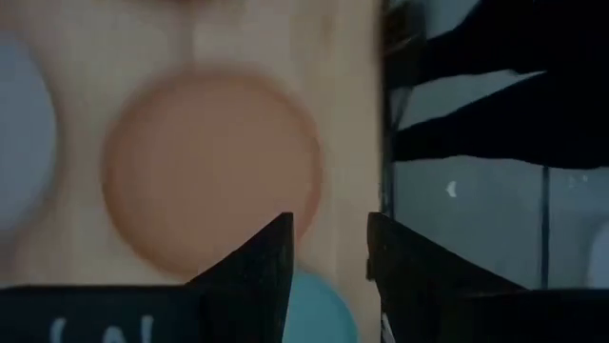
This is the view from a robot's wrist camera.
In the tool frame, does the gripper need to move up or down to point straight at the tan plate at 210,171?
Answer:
Down
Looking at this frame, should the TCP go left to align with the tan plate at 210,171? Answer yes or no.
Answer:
Yes
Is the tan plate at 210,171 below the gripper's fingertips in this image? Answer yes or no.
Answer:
No
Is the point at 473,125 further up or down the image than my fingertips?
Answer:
Up
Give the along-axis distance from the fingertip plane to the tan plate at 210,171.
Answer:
~16.5 cm
